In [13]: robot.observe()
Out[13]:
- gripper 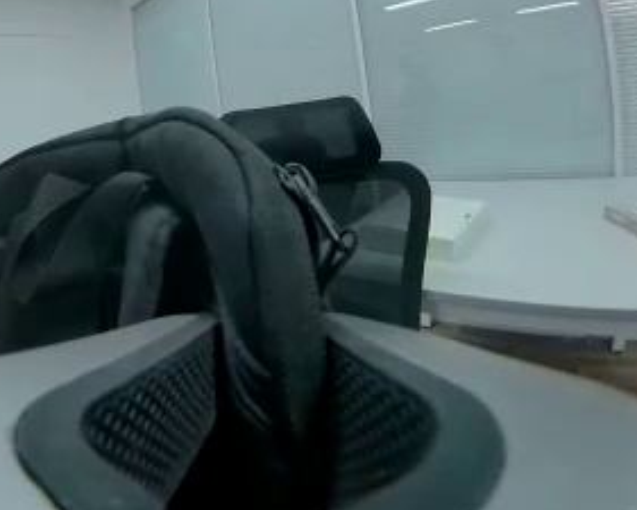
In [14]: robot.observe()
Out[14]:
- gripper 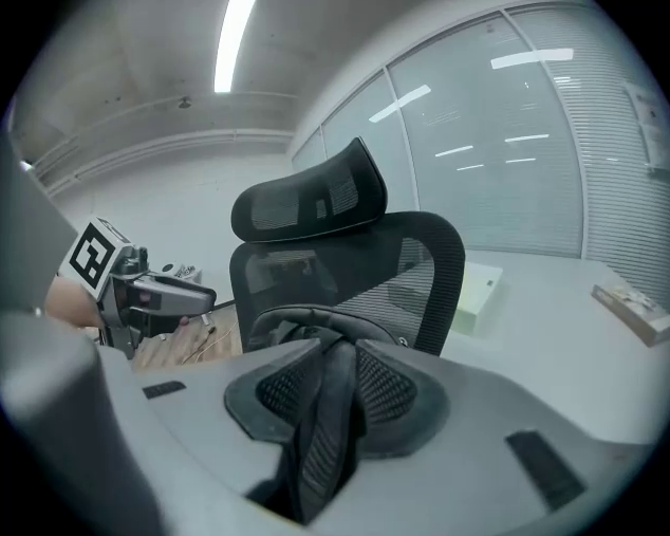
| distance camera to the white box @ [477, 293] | 0.285 metres |
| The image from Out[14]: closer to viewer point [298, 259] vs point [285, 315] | Point [285, 315] |
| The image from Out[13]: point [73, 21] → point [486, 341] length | 3.273 metres |
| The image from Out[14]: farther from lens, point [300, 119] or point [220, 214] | Point [220, 214] |
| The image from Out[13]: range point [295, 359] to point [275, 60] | 1.909 metres |
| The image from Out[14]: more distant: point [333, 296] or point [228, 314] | Point [228, 314] |
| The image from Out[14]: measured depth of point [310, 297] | 0.291 metres |
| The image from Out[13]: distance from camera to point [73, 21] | 1.877 metres |
